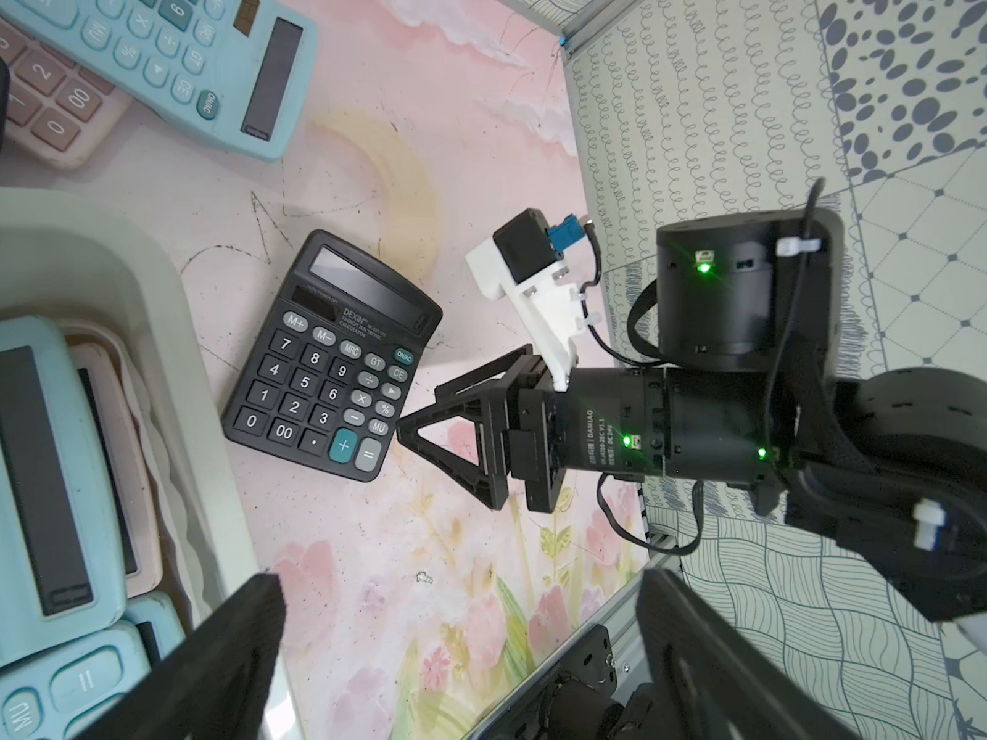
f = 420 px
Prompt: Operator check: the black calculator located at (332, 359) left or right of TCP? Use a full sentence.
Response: To center on the black calculator located at (332, 359), the arm must translate left.

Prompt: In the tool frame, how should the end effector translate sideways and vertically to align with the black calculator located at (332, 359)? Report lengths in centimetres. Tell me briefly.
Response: Move the gripper 9.4cm left and 4.9cm down.

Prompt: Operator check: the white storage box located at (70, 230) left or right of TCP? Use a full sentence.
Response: To center on the white storage box located at (70, 230), the arm must translate left.

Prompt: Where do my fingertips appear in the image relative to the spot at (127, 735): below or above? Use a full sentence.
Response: The fingertips appear above the spot at (127, 735) in the image.

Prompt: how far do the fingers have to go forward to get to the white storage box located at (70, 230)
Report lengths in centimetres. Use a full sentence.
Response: Measured along the approach axis, the fingertips are short of the white storage box located at (70, 230) by 6.7cm.

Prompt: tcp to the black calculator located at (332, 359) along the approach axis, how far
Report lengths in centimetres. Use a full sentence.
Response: The approach depth from the fingertips to the black calculator located at (332, 359) is about 21.0cm.

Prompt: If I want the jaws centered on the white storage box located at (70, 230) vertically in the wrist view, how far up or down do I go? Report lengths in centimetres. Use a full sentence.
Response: In the eye-in-hand camera, the up/down gap between the gripper's aim and the white storage box located at (70, 230) is 6.4cm up.

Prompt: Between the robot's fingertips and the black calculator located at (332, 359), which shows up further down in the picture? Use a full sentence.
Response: The robot's fingertips are further down in the picture.

